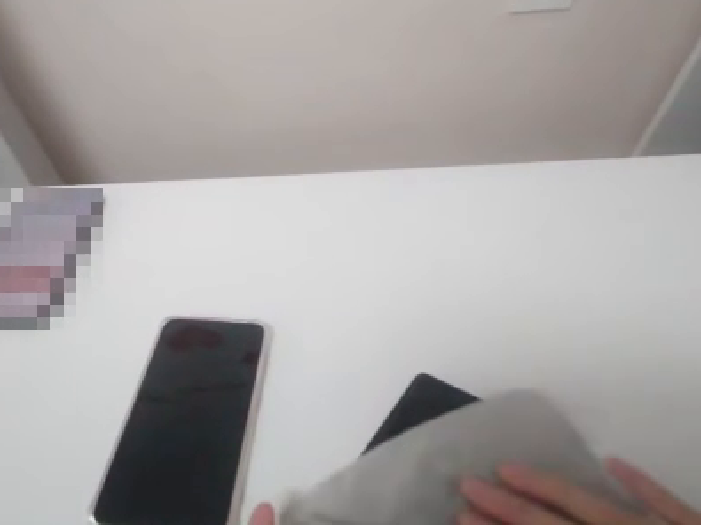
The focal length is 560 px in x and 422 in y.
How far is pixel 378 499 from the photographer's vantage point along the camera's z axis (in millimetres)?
317

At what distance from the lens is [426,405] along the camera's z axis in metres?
0.351

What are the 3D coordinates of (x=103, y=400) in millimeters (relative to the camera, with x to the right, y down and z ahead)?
(-147, 106, 345)

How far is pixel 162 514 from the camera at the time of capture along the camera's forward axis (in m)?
0.309

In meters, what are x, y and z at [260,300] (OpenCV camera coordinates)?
(-0.067, 0.035, 0.423)

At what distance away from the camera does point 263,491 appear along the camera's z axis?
0.324 metres

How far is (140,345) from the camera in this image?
1.237 feet

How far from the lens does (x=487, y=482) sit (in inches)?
12.60

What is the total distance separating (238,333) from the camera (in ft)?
1.240

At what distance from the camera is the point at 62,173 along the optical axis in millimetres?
830

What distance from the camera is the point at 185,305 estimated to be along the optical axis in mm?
406

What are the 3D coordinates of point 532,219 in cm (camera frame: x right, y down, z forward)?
(14.1, -4.9, 47.1)
